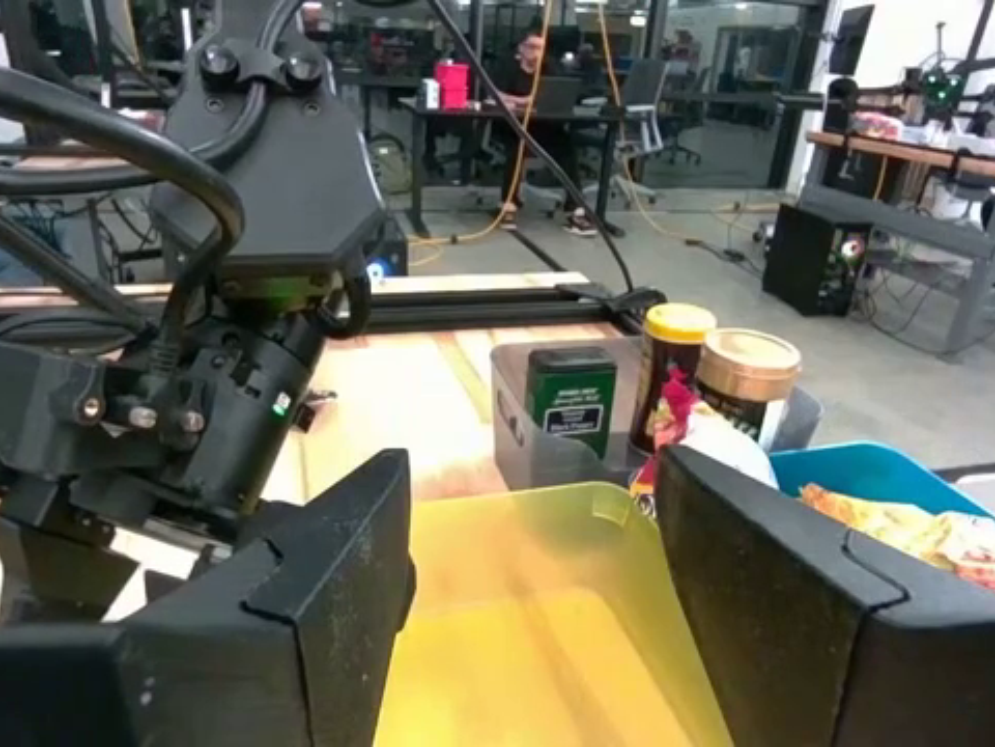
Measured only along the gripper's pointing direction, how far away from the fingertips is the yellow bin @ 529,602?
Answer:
0.209 meters.
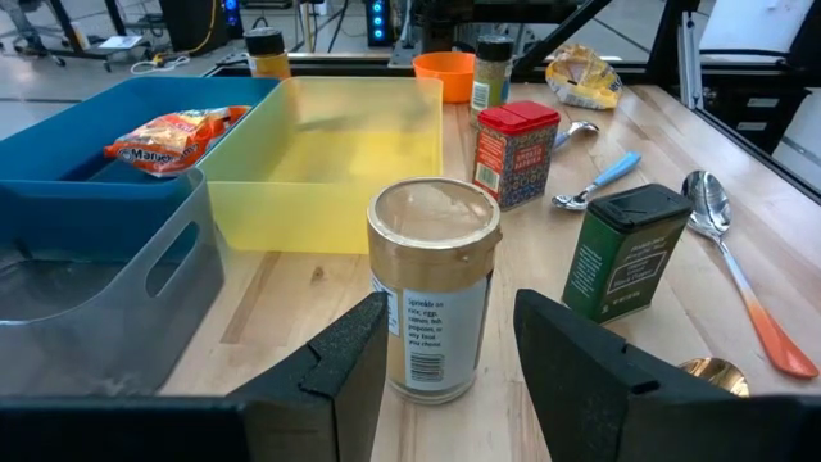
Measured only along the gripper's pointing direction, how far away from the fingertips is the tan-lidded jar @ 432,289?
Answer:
0.060 meters.
